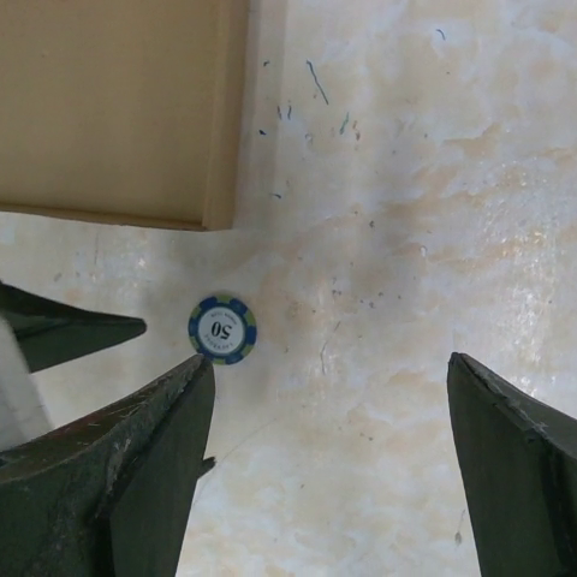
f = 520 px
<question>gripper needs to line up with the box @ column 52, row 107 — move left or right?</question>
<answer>left</answer>
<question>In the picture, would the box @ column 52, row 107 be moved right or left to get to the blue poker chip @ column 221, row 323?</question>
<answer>right</answer>
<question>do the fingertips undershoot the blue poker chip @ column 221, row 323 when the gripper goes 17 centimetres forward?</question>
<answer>nope</answer>
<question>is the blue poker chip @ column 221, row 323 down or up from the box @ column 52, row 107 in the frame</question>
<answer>down</answer>
